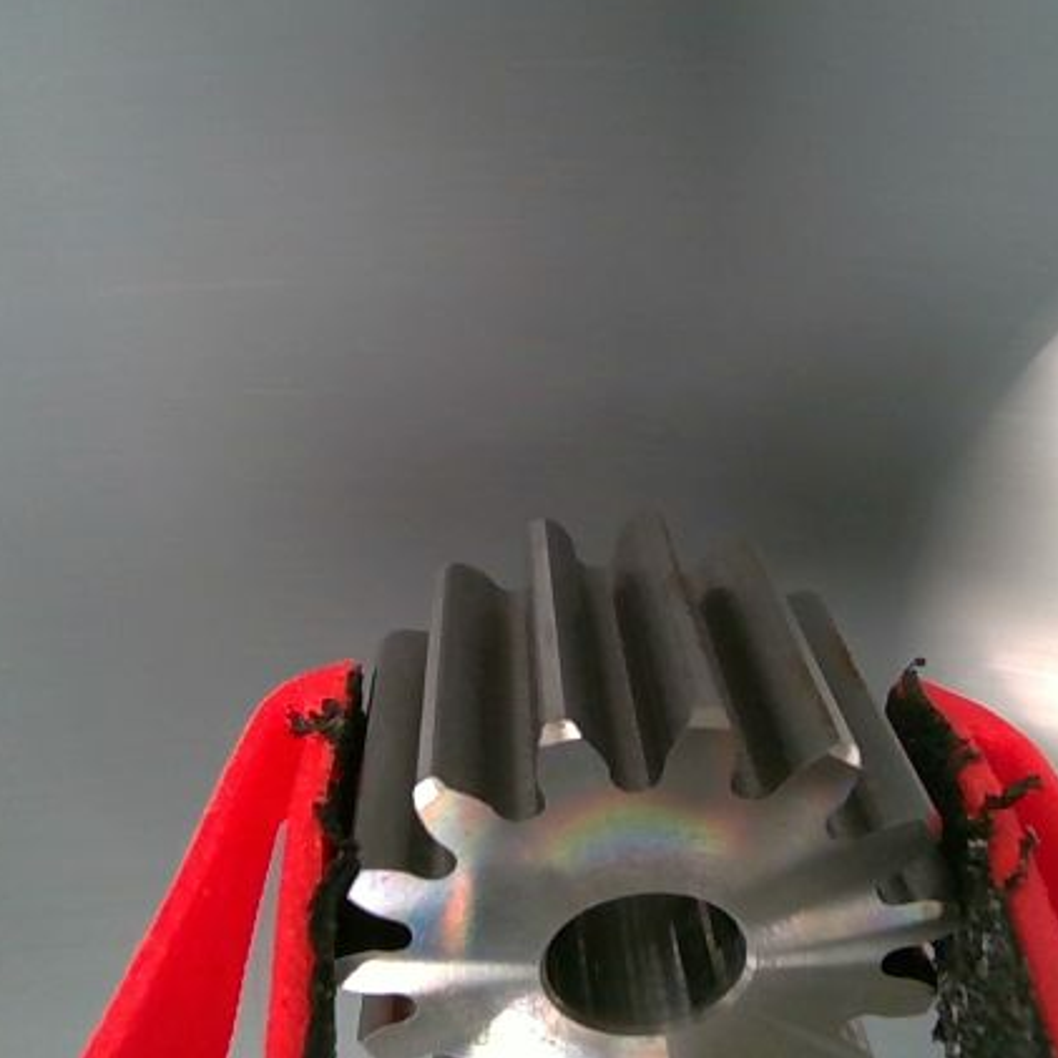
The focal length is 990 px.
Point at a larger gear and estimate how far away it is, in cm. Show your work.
Location: (647, 828)
Opposite edges: (360, 789), (921, 789)
Apparent size = 921 − 360 = 561 px
Real size ≈ 4.3 cm
Distance = focal length × real size / apparent size = 990 × 4.3 / 561 = 7.6 cm
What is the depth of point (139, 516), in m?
0.150
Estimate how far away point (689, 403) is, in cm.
13.9
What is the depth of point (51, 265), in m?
0.132
